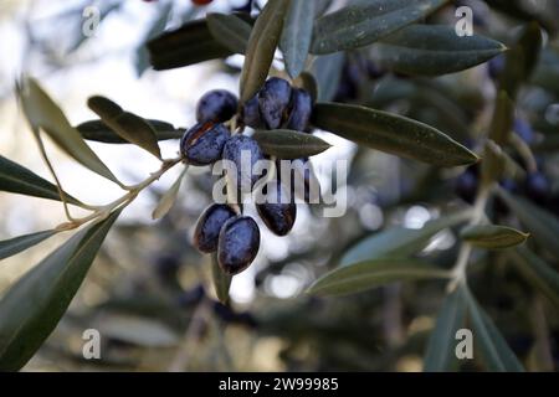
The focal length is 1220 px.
Q1. What's the range from the camera to the dark purple olive at (242, 166)? Tell me briefly.
A1. Roughly 37.2 cm.

Q2. What's the depth to the cluster of olives at (242, 180)? Tell me briefly.
A2. Roughly 37.2 cm.

Q3. Please report the distance between the lens and point (526, 60). Tell me briefly.
A3. It's 52.8 cm away.

Q4. How far off is the green leaf at (391, 134) from whoever took this picture? Tell me briefly.
A4. Its depth is about 40.4 cm.

Q5. Give me the depth of point (424, 35). Tell me briefly.
A5. I'd say 45.1 cm.

Q6. how far away is point (190, 30) from the camera in this shot
Tell me briefly.
A6. Point (190, 30) sits about 44.6 cm away.

Q7. Tell me the distance from the viewpoint to point (544, 281). Tell me briefly.
A7. It's roughly 49.6 cm from the lens.

